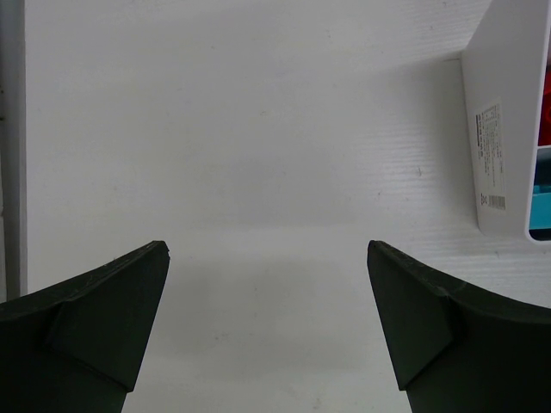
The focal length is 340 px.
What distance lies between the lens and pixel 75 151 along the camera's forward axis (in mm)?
322

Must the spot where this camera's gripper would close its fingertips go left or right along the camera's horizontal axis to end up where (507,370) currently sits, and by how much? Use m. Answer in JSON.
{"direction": "right", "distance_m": 0.047}

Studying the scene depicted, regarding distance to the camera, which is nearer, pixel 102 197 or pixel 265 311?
pixel 265 311

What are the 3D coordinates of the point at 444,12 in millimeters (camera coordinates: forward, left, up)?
(253, -127, 151)

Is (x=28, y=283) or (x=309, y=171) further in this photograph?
(x=28, y=283)

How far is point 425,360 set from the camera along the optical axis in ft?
0.30

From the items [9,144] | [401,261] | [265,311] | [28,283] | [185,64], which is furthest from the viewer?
[9,144]

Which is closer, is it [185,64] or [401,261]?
[401,261]

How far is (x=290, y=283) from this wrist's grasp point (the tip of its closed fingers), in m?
0.13

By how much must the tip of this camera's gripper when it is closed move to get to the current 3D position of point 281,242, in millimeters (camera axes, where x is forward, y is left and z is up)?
(126, -9, -9)

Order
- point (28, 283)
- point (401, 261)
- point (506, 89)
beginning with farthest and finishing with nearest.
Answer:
point (28, 283), point (506, 89), point (401, 261)

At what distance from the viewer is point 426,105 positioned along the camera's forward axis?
255mm

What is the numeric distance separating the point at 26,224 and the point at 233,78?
0.25 m

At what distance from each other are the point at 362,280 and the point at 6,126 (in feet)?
1.52

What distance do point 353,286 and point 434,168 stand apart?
0.11m

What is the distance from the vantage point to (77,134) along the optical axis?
322 millimetres

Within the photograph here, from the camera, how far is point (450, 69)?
251 millimetres

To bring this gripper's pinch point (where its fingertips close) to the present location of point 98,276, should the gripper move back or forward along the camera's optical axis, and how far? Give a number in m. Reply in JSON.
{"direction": "back", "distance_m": 0.047}

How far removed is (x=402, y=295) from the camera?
0.11m

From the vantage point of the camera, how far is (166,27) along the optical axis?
30.5 centimetres

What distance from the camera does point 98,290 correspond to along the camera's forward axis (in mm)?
95

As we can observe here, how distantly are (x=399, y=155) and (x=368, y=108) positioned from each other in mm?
44

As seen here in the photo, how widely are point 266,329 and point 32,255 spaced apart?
24.5 cm

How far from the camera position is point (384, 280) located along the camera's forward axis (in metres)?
0.13

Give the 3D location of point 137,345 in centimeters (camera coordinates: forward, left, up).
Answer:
(12.0, 5.1, -4.8)

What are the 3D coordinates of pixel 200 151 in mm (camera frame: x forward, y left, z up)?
(294, 68, 52)

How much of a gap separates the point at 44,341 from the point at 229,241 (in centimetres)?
21.2
